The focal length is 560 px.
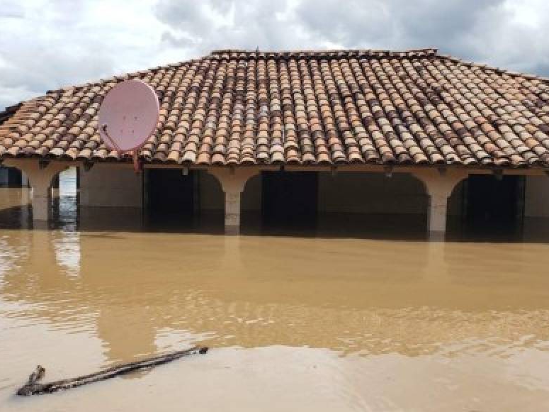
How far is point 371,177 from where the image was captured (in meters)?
15.4

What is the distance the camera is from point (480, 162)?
409 inches

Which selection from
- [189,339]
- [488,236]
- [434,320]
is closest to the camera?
[189,339]

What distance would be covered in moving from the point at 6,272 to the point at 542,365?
664cm

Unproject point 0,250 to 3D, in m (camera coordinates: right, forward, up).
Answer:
(-4.69, 9.11, -0.77)

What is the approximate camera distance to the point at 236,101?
13126mm

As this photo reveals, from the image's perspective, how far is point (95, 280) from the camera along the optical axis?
7367mm

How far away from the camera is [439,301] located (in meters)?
7.09

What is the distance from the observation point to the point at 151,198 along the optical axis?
15403 mm

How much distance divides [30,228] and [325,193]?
25.4 feet

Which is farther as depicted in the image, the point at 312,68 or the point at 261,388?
the point at 312,68

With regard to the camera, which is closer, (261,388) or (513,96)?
(261,388)

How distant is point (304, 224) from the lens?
1326 centimetres

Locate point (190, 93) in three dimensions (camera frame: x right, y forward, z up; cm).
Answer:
(-206, 1343, 275)

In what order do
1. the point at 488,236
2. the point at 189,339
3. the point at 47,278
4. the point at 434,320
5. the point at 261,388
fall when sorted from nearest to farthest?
the point at 261,388
the point at 189,339
the point at 434,320
the point at 47,278
the point at 488,236

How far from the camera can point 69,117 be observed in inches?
480

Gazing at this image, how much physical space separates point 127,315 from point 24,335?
3.72 ft

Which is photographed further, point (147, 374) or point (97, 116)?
point (97, 116)

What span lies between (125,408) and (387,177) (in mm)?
12418

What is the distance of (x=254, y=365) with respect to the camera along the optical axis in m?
4.75

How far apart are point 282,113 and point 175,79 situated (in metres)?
3.54

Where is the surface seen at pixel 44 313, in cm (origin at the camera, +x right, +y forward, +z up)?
(-250, 584, -117)

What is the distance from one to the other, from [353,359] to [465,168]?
664 centimetres
